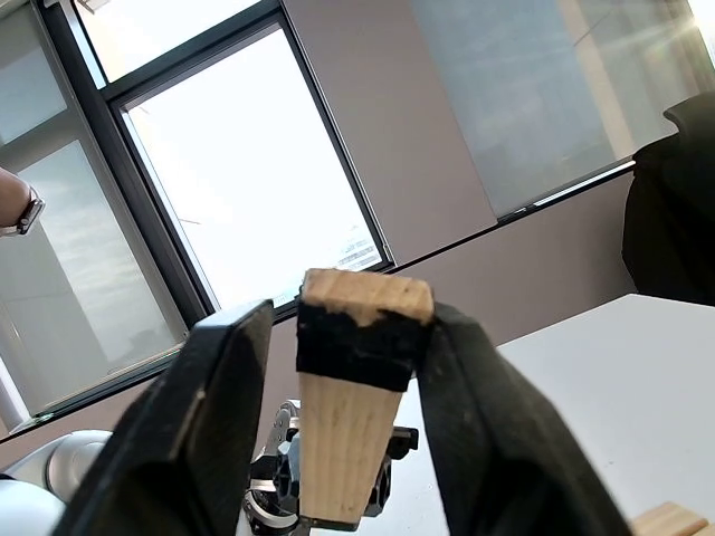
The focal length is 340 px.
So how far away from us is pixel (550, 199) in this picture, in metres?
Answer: Roughly 1.464 metres
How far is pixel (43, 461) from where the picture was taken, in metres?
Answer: Roughly 0.284 metres
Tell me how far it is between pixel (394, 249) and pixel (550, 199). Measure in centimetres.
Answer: Roughly 69.6 centimetres
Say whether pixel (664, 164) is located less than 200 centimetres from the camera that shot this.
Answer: Yes
